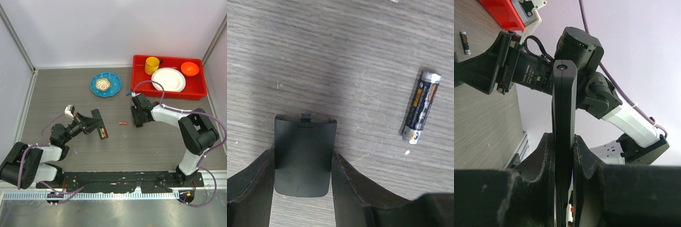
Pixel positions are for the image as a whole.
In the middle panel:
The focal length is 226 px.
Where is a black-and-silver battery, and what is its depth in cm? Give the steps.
Pixel: (421, 107)
Edge pixels: (407, 142), (432, 73)
Apparent size = sqrt((432 - 407)^2 + (142 - 73)^2) = 73 px
Actual size ≈ 4.1 cm
Depth = focal length * actual size / apparent size = 226 * 4.1 / 73 = 12.7 cm
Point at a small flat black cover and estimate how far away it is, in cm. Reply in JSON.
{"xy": [303, 156], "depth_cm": 14.0}
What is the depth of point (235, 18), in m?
0.119
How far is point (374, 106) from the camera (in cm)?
13.6
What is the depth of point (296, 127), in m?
0.133
